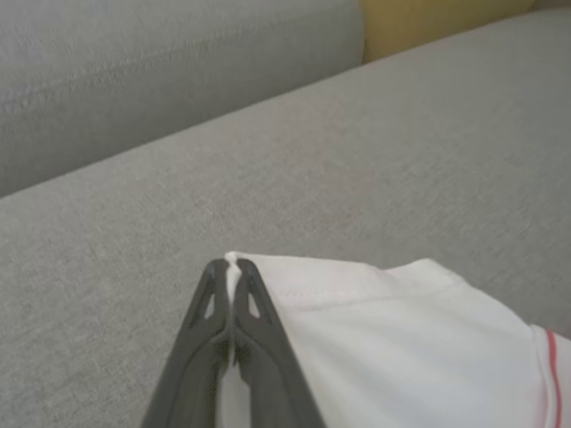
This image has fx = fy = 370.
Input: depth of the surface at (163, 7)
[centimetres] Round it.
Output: Approx. 33cm.
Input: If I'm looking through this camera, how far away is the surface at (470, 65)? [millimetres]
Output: Approx. 341mm.
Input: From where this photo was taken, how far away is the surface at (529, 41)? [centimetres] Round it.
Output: Approx. 40cm.
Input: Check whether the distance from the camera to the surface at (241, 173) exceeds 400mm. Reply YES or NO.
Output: NO.
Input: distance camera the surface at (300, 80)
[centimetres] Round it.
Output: Approx. 43cm.
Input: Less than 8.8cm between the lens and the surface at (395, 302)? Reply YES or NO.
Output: NO.
